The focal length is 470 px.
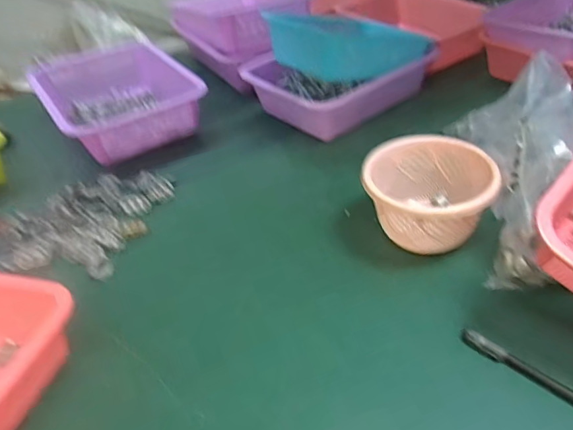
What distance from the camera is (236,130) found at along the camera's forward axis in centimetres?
79.7

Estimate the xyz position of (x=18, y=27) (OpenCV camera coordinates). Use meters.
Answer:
(-0.801, -0.563, 1.548)

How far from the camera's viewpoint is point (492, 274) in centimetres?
48.4

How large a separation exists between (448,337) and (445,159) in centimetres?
23.1

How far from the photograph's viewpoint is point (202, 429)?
403mm

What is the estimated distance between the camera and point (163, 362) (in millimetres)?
453

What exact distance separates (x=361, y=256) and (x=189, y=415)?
24.9 centimetres

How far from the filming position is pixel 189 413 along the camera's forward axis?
1.359 feet

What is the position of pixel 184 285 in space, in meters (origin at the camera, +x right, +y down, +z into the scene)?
(-0.110, 0.079, 0.526)

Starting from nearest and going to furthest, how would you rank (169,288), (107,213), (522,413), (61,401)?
(522,413), (61,401), (169,288), (107,213)

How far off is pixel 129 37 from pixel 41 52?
28.5cm

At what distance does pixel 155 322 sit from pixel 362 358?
0.709ft

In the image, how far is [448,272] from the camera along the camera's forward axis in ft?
1.63

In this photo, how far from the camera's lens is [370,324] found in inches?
18.18

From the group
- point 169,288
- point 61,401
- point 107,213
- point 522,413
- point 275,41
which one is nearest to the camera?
point 522,413

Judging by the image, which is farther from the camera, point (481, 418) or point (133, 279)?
point (133, 279)

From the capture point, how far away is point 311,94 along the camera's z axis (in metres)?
0.77

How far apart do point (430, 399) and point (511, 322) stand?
0.11m

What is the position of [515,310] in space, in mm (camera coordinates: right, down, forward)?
(234, 97, 454)

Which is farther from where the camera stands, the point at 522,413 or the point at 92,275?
the point at 92,275

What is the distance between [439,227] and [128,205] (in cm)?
40.9

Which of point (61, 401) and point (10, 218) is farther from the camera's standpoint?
point (10, 218)

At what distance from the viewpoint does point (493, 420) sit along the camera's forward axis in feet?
1.30
